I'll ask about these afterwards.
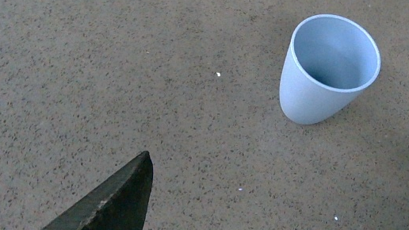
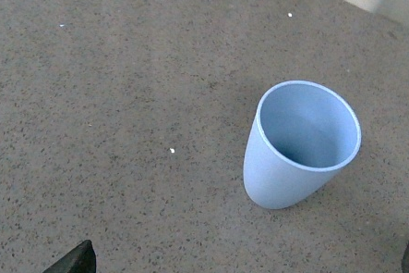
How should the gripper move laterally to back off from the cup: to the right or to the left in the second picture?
Left
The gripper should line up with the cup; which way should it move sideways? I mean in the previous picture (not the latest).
Right
